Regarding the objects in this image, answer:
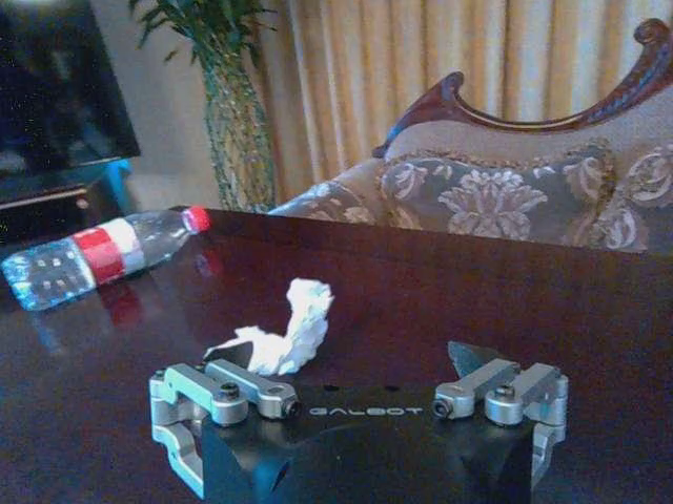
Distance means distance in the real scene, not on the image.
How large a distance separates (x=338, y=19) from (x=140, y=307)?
2.18 metres

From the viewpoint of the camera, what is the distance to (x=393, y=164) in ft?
4.81

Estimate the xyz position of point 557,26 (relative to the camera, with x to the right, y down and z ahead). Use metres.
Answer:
(0.926, -0.942, 1.675)

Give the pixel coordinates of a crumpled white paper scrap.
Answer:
(279, 337)

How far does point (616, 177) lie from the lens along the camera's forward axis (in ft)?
3.83

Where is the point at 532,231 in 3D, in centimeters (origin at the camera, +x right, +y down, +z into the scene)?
(60.7, -7.3, 124.1)

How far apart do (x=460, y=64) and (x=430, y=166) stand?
0.84 m

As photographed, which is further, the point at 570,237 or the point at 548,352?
the point at 570,237

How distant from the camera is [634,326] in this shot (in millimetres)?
284

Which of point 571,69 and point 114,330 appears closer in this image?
point 114,330

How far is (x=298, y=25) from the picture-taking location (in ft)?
7.45

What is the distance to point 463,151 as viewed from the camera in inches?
55.43

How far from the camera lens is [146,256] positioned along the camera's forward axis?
0.46 metres

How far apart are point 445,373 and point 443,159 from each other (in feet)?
4.00

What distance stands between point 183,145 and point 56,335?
2544 mm

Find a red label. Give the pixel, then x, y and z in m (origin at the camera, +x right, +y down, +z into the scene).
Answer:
(99, 252), at (-0.244, -0.003, 0.429)

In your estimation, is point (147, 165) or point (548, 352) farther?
point (147, 165)

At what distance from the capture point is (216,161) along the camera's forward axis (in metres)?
2.06

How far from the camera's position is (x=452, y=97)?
1508 mm
